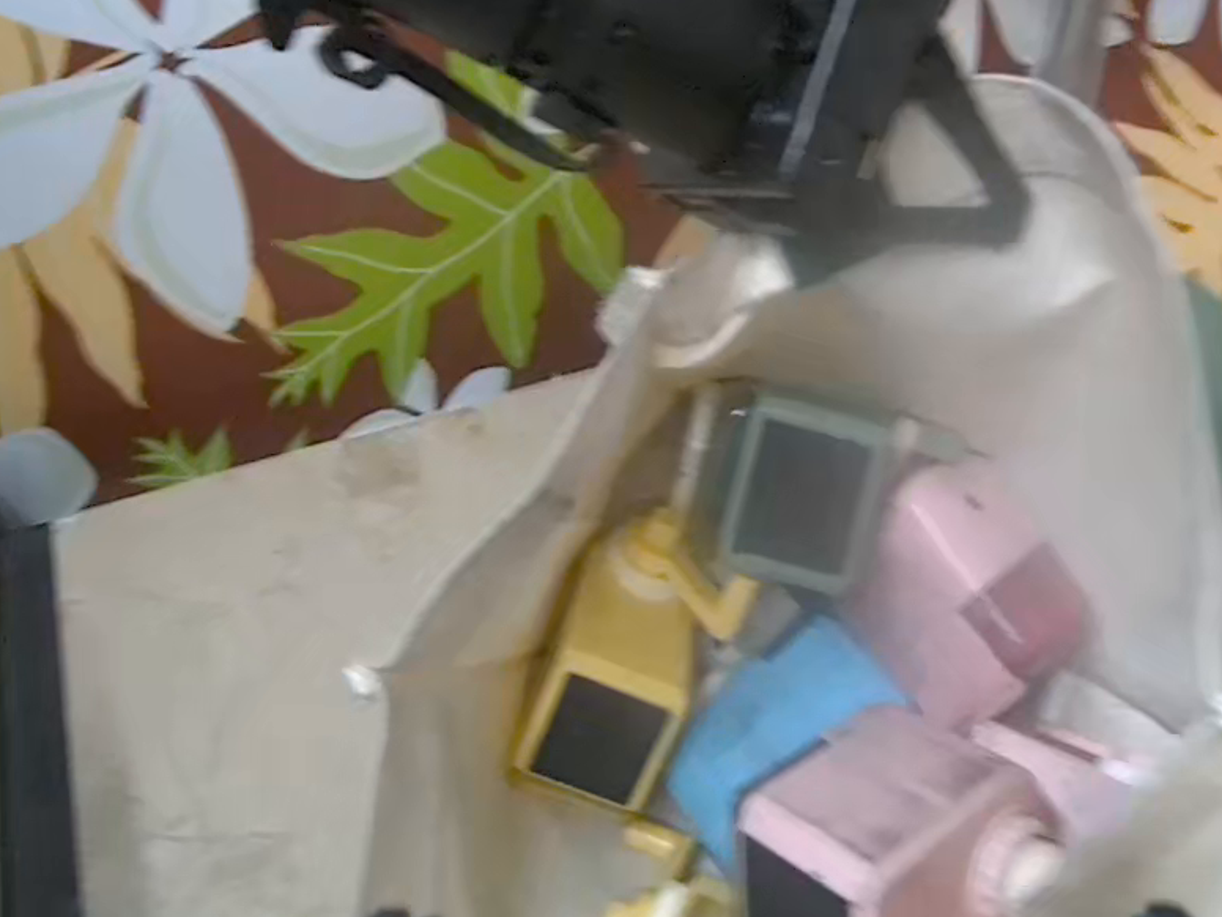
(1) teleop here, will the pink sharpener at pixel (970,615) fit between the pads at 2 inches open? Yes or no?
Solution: No.
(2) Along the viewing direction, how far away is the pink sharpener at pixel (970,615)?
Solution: 14.4 inches.
